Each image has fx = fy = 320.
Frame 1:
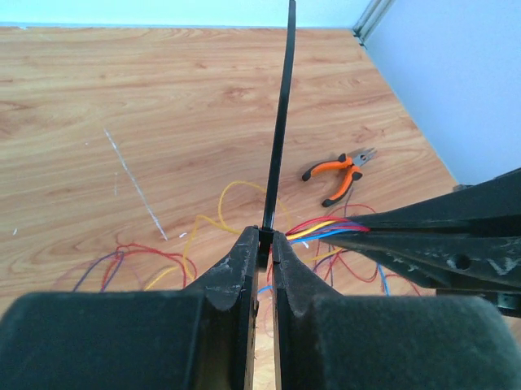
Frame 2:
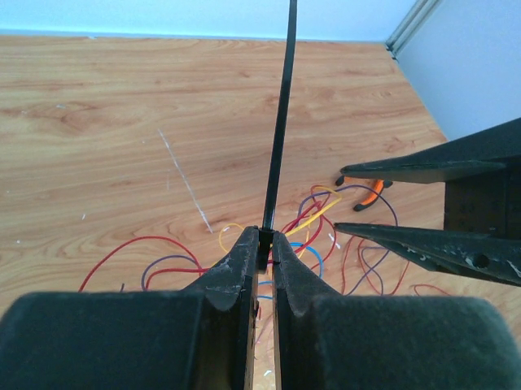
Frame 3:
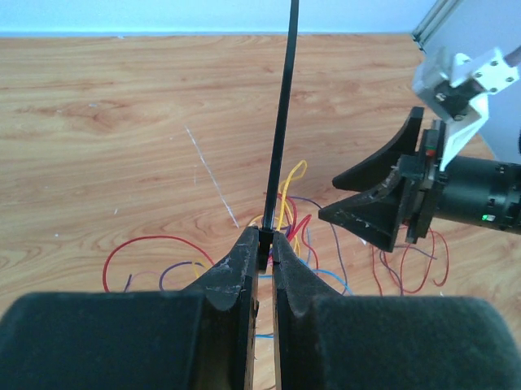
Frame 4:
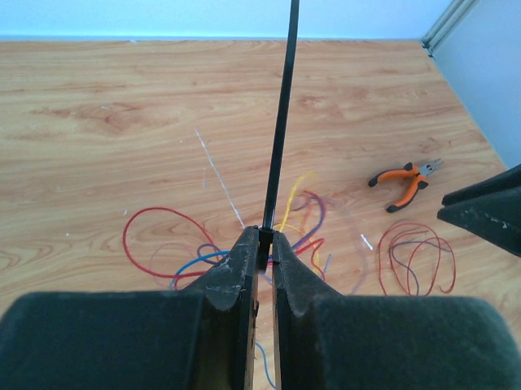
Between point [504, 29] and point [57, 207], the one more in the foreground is point [57, 207].
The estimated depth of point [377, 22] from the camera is 673 mm.
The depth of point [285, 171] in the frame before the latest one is 466 mm.
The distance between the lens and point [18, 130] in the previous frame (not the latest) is 384 mm.
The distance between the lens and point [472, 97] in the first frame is 611 mm.
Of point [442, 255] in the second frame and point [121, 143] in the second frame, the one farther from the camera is point [121, 143] in the second frame.
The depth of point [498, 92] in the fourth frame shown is 662 mm.
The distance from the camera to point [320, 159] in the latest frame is 495 mm.
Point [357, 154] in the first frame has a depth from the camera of 544 mm.
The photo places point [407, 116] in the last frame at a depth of 600 mm.
